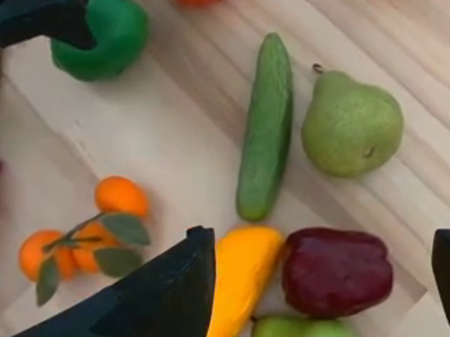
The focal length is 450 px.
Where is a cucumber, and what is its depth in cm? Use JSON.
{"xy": [263, 125], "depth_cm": 36.8}
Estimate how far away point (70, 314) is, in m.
0.06
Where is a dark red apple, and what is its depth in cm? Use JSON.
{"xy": [336, 268], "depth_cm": 31.7}
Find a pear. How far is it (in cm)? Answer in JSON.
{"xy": [350, 125], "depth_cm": 32.6}
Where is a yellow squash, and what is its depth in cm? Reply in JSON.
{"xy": [237, 279], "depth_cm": 33.0}
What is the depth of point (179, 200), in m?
0.39
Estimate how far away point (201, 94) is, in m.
0.41
